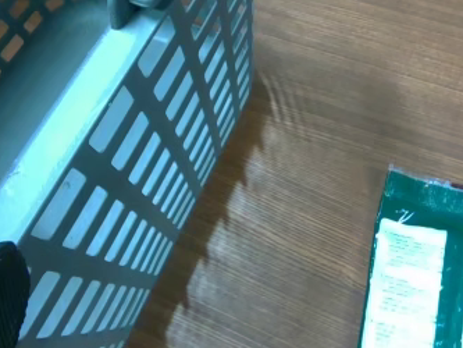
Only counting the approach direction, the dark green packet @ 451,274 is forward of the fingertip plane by 7.2 inches.
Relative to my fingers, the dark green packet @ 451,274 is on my right.
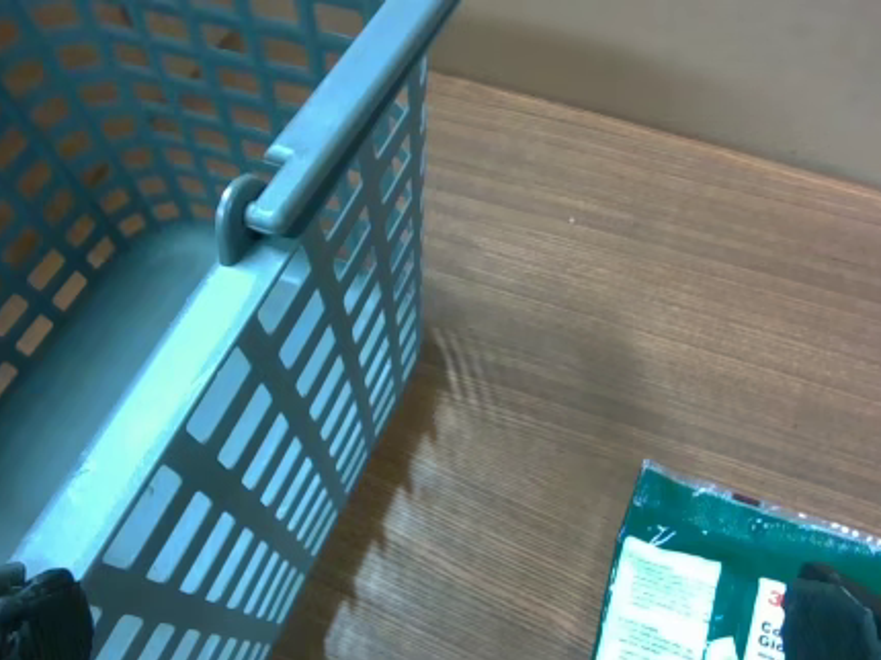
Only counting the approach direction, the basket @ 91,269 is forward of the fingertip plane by 14.5 inches.
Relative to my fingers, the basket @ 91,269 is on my left.
